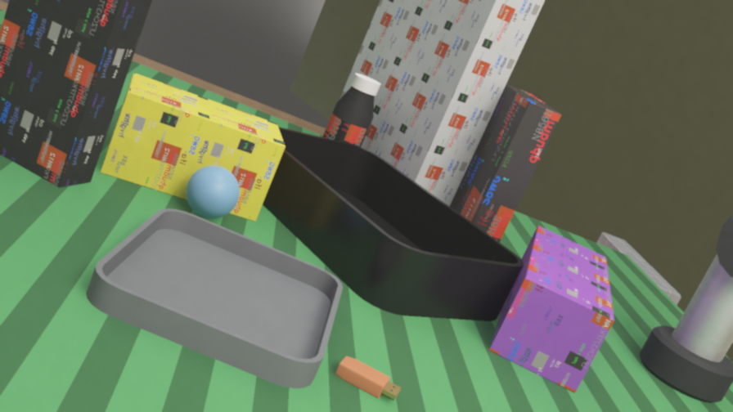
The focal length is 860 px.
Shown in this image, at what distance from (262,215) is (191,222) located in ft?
0.41

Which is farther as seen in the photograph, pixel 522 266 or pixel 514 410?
pixel 522 266

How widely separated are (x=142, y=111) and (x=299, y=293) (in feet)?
0.65

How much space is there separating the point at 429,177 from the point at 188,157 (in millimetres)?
285

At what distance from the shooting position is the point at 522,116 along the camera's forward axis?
0.81 metres

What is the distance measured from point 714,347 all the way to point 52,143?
1.922 feet

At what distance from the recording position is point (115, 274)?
1.747ft

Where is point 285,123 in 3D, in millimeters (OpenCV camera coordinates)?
(-109, -111, 1142)

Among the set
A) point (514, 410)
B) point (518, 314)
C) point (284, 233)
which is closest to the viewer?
point (514, 410)

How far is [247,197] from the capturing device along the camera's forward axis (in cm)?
72.4

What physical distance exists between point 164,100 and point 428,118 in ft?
0.98

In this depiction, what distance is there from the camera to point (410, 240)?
858 mm

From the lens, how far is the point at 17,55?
2.055 ft

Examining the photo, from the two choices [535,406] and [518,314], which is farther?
[518,314]

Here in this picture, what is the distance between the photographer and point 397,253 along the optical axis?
653 millimetres

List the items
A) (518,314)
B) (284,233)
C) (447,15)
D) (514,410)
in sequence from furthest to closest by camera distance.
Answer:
(447,15) > (284,233) > (518,314) > (514,410)

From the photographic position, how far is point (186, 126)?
693 mm

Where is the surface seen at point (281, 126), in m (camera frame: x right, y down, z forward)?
(-0.110, -0.104, 1.116)

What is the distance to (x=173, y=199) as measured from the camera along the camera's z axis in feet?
2.32

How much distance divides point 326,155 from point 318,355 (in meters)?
0.41

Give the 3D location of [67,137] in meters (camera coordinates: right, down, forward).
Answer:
(-0.217, -0.050, 0.622)

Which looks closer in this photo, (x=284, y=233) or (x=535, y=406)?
(x=535, y=406)

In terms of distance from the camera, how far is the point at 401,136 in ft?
3.01
